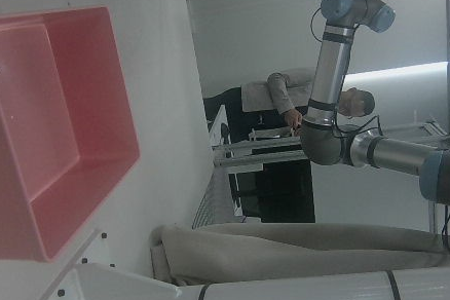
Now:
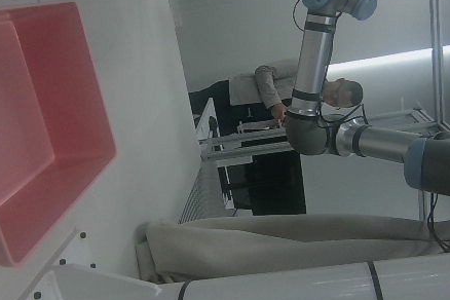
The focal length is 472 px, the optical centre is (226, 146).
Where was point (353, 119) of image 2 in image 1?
[368, 130]
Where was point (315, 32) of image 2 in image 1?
[333, 43]
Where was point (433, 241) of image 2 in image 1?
[447, 254]
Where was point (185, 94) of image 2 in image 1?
[200, 99]
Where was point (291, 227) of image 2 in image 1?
[305, 235]
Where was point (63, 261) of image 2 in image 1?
[85, 260]
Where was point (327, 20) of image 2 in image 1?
[345, 31]
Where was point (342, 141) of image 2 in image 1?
[357, 151]
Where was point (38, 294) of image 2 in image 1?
[62, 291]
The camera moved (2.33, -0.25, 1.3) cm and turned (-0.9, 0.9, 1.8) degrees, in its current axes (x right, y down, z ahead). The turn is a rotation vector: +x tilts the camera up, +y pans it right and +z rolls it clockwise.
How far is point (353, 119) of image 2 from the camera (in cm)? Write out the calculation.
In image 1: (368, 130)
Lens distortion: small
Corrected for the turn = (368, 130) rotated by (0.9, -0.9, -1.8) degrees = (359, 118)
Parallax in x = 359 - 353 = 6 px, too small to triangulate
Estimated depth ≈ 137.0 cm
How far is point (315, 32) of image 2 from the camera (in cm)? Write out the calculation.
In image 1: (333, 43)
Lens distortion: small
Corrected for the turn = (333, 43) rotated by (0.9, -0.9, -1.8) degrees = (322, 32)
Parallax in x = 322 - 315 = 7 px, too small to triangulate
Estimated depth ≈ 126.1 cm
